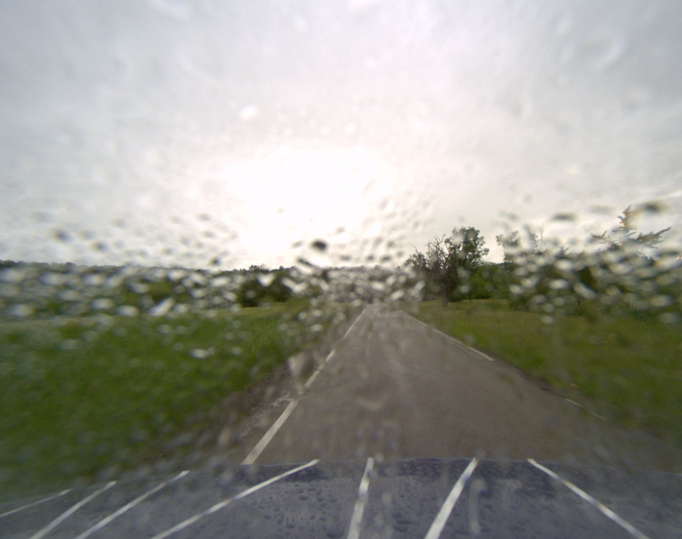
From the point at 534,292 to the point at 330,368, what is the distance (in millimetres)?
23252

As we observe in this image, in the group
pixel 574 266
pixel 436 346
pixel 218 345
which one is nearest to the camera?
pixel 218 345

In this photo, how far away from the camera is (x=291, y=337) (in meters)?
10.5

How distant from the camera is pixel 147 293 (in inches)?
2467

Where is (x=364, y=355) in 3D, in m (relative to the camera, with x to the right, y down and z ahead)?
(0.76, 2.60, 9.20)

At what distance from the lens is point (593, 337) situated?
10.4 meters

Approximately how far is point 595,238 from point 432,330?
67.7 ft

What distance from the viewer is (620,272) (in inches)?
971

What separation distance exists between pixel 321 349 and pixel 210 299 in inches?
2915

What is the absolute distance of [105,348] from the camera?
981cm

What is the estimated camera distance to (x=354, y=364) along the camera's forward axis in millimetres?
8018

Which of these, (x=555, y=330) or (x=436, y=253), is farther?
(x=436, y=253)

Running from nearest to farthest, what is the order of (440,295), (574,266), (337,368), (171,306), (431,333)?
1. (337,368)
2. (431,333)
3. (574,266)
4. (440,295)
5. (171,306)

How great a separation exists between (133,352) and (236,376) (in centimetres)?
389

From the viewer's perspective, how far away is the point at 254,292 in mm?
74028

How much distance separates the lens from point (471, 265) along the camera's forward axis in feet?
111

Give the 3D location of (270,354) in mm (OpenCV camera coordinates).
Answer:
(-1800, 2240, 8171)

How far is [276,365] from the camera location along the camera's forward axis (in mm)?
7898

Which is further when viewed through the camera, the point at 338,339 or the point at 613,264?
the point at 613,264

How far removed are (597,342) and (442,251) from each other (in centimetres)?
3016

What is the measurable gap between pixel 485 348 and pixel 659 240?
25.0 metres

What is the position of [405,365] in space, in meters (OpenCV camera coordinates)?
(1.80, 2.66, 8.25)

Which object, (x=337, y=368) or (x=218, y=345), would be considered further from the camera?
(x=218, y=345)
